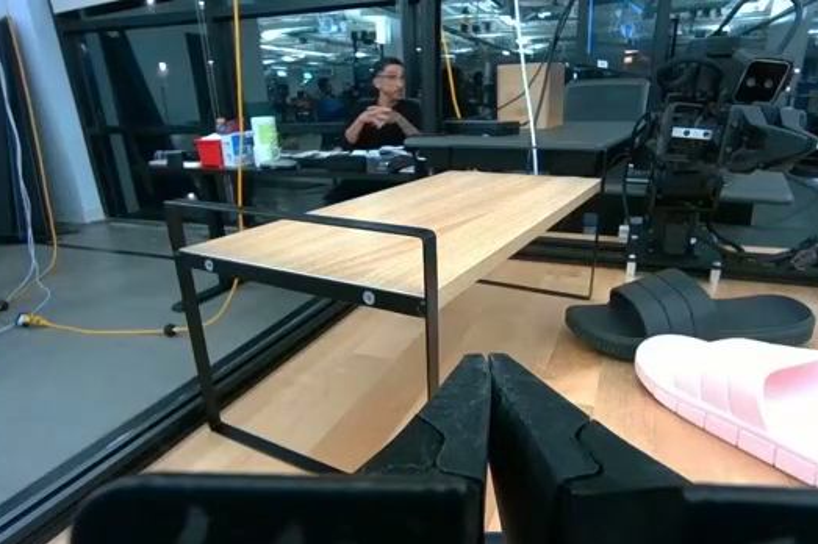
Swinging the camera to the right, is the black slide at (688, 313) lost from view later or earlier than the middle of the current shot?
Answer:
later
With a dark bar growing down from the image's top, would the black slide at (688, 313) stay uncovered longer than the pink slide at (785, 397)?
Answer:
no
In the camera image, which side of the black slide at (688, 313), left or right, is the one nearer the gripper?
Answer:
left
